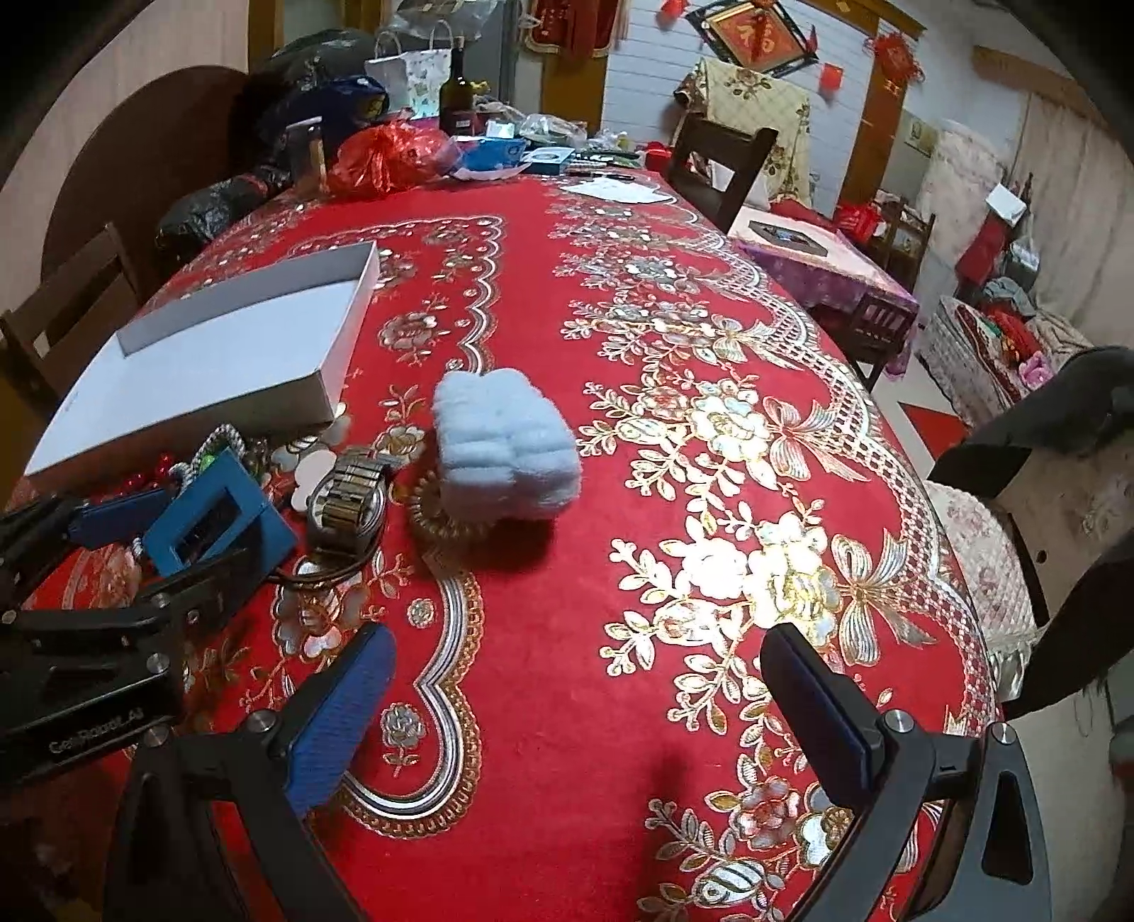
Could a parallel gripper set to 1 inch close around the pale blue fluffy scrunchie @ [504, 451]?
[1] No
[2] Yes
1
How far apart, point to point, are the pale blue fluffy scrunchie @ [504, 451] and the red floral table @ [638, 568]?
[1] 2.9 inches
[2] 6.1 inches
[3] 1.3 inches
1
Which is further into the scene, the pale blue fluffy scrunchie @ [504, 451] or the red floral table @ [638, 568]?
[1] the pale blue fluffy scrunchie
[2] the red floral table
2
